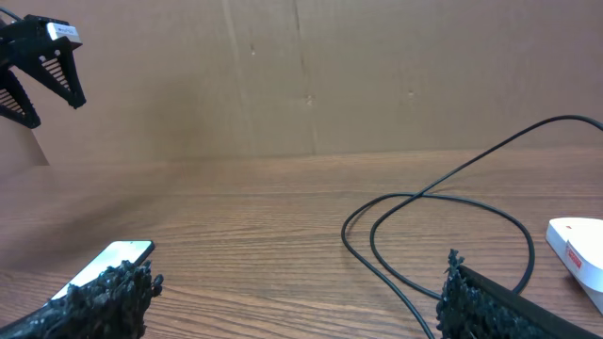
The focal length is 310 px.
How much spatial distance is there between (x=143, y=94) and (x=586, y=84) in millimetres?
849

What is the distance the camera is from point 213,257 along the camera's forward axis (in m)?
0.40

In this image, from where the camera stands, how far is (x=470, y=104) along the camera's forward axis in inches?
21.12

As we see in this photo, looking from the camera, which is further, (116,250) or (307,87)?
(307,87)

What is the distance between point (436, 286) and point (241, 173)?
1.398 ft

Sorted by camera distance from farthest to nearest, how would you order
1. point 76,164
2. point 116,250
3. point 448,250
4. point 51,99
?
point 76,164 → point 51,99 → point 116,250 → point 448,250

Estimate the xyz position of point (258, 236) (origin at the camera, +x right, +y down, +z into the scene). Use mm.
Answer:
(-56, 96, 428)

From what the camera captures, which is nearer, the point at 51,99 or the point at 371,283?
the point at 371,283

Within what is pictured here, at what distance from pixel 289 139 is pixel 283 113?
59mm

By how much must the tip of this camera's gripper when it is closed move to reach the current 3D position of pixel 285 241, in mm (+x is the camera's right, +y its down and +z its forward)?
(-17, 63, 313)

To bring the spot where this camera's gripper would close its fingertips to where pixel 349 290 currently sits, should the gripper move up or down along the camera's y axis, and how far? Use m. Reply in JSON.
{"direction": "down", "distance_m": 0.093}

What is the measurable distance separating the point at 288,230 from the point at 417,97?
34.0 centimetres

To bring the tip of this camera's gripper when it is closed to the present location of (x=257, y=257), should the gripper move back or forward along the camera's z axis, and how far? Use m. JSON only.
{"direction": "forward", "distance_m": 0.294}

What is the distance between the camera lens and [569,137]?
20.39 inches

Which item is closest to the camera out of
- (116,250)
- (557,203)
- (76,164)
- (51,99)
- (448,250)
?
(448,250)

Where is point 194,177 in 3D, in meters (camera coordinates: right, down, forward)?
(-0.222, 0.020, 0.651)

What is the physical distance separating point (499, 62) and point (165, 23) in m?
0.63

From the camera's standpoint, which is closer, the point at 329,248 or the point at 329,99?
the point at 329,248

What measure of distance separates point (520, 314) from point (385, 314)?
250 mm

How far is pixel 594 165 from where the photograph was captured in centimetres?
45.4

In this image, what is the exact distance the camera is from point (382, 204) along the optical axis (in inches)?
17.74

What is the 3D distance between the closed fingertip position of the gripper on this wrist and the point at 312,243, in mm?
310

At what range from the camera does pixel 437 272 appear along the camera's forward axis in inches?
12.64

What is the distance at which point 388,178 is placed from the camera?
1.697 feet

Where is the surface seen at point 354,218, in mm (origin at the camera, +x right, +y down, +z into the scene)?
(78, 71, 430)

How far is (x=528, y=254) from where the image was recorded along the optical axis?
32.3cm

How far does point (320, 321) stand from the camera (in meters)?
0.29
